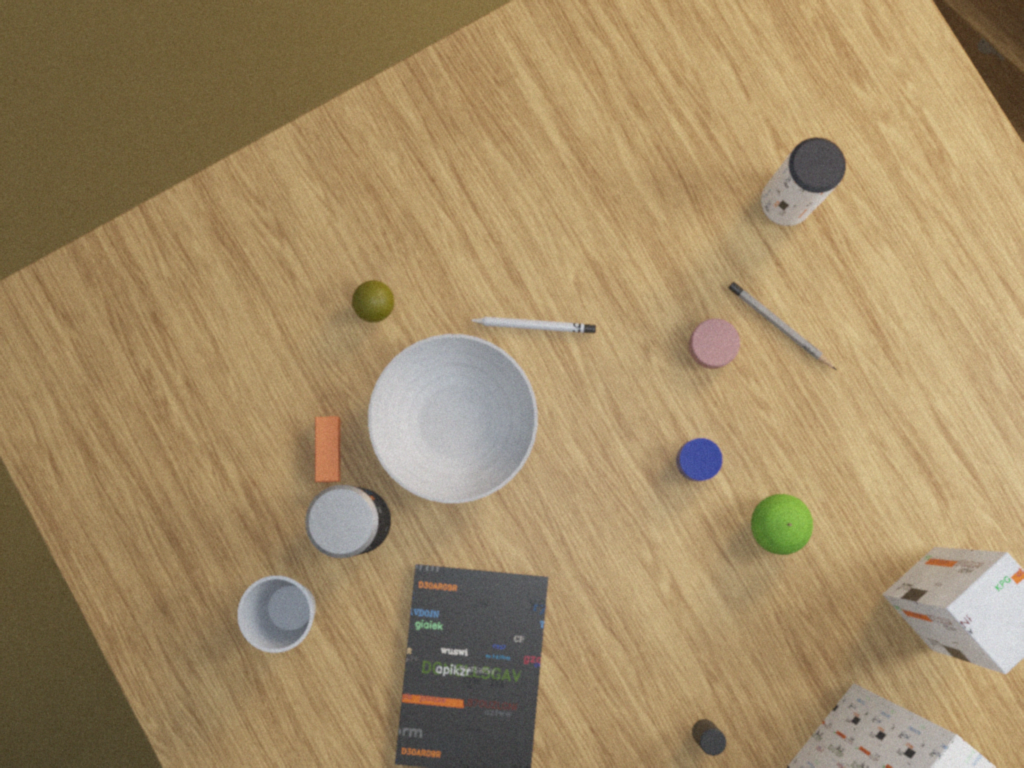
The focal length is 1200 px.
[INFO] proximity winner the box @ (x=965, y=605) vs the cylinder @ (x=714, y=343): box
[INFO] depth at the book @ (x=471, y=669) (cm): 117.3
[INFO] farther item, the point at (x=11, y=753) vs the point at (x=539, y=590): point at (x=11, y=753)
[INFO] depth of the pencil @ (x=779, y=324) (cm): 121.2
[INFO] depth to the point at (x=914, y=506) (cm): 120.0
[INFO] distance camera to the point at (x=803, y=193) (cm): 111.3
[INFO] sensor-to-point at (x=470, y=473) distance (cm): 119.3
